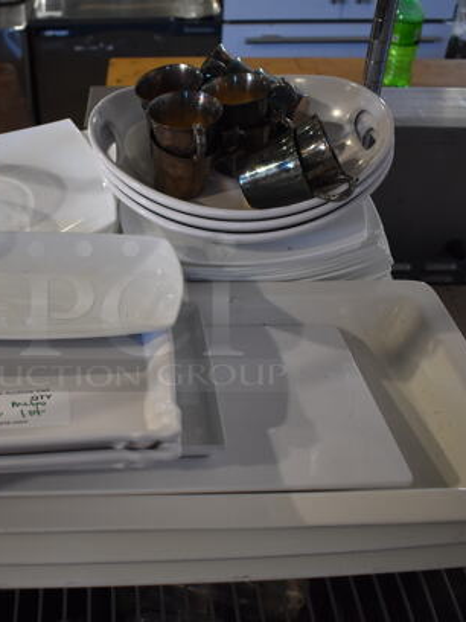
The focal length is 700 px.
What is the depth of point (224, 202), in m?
0.74
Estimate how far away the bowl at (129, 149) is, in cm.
78.4
